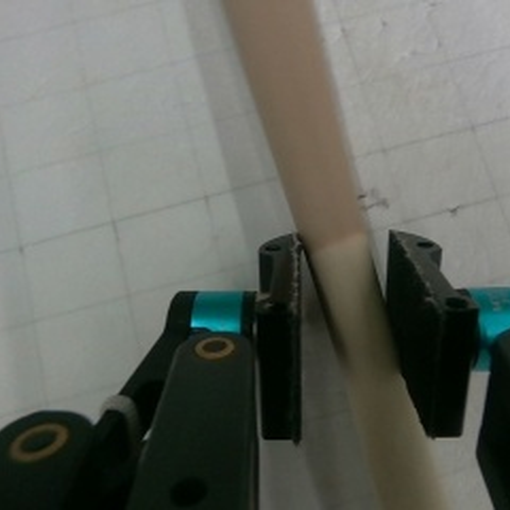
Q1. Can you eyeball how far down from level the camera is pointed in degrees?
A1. 78 degrees

